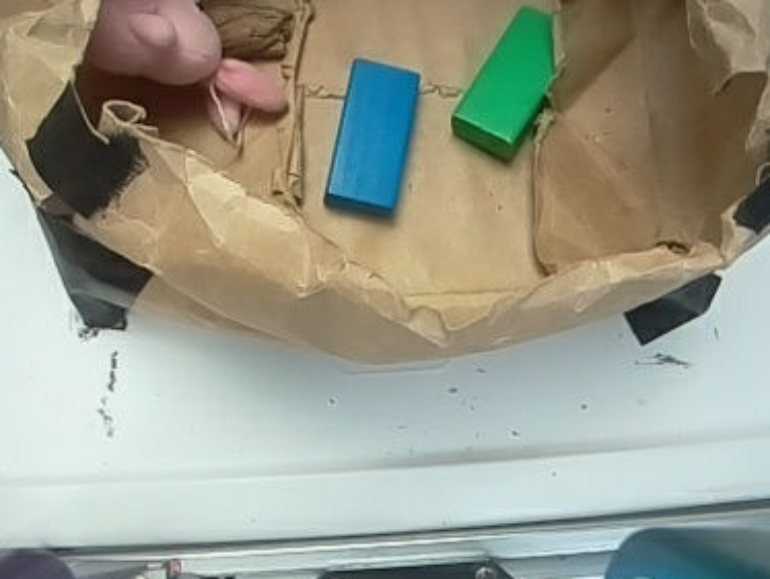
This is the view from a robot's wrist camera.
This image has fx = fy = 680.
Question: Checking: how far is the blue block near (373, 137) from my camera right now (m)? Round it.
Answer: 0.28

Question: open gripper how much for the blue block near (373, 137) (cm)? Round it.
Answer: 3

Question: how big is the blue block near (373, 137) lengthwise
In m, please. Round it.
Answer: 0.06

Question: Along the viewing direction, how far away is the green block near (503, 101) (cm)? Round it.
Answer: 28

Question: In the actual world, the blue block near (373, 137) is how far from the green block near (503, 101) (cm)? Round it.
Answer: 6

